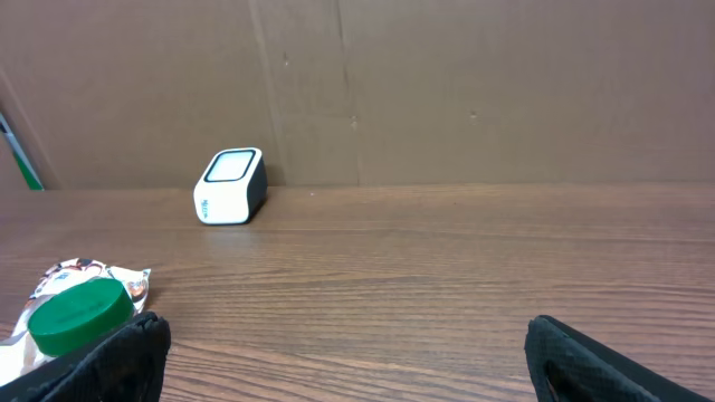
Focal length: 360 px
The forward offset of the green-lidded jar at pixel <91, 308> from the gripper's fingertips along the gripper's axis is 5.8 inches.
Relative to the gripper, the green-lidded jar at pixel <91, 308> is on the left.
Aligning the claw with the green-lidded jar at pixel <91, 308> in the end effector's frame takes 8.2 inches to the left and 4.9 inches down.
